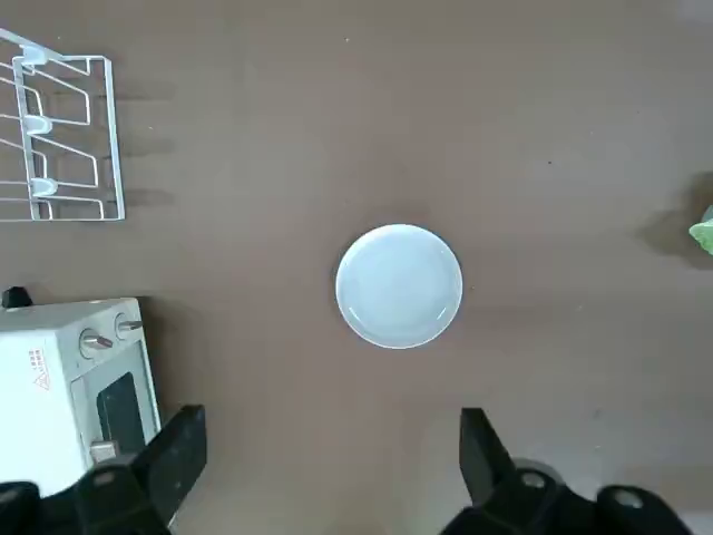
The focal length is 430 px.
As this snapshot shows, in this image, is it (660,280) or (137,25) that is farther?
(660,280)

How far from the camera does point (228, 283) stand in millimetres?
662

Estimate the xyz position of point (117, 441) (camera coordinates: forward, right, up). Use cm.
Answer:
(56.0, -31.5, -22.0)

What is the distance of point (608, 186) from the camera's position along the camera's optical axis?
0.627 m

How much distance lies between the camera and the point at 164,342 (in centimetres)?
67.8

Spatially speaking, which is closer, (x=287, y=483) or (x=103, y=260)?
(x=103, y=260)

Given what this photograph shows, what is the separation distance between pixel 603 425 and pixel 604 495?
2.328ft

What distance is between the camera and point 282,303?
66.5cm

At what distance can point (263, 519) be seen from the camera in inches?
28.51

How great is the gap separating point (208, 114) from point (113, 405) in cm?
42.1

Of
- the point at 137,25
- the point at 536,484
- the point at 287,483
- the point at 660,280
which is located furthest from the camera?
the point at 287,483

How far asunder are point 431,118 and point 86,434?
1.969 feet

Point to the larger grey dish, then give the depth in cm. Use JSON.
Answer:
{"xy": [398, 285], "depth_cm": 64.9}

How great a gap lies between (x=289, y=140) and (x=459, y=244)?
0.293 metres

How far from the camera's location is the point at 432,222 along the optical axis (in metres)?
0.641

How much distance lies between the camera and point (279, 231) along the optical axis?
64.8 centimetres

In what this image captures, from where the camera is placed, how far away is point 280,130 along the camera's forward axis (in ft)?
2.051

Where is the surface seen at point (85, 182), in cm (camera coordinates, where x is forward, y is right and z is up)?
(64.1, -40.9, 13.7)
